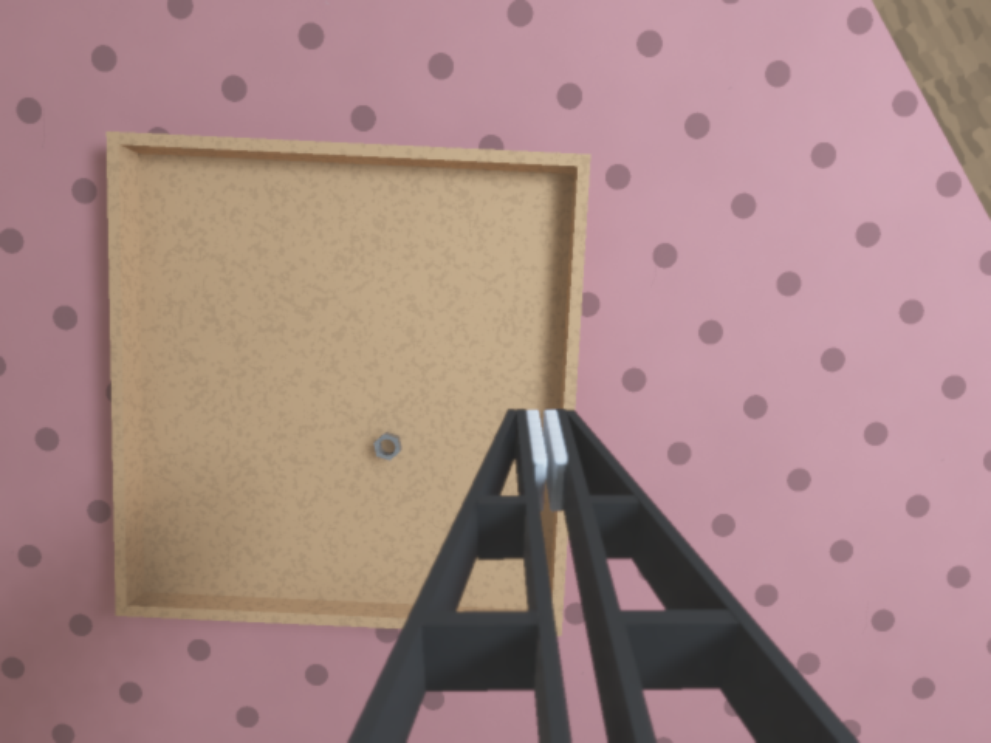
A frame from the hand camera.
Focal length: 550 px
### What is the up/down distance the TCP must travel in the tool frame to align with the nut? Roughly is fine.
Roughly 73 mm down.

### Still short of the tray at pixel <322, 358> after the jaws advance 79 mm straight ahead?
yes

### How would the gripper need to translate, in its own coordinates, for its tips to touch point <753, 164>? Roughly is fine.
96 mm to the right, 32 mm up and 145 mm forward, gripper frame.

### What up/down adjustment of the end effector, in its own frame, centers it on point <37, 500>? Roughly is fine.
Just 95 mm down.

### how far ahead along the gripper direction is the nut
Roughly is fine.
102 mm or so.

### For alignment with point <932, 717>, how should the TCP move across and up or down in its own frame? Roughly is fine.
I'd say 182 mm to the right and 185 mm down.

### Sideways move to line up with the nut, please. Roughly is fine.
I'd say 49 mm to the left.

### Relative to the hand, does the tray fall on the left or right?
The tray? left.

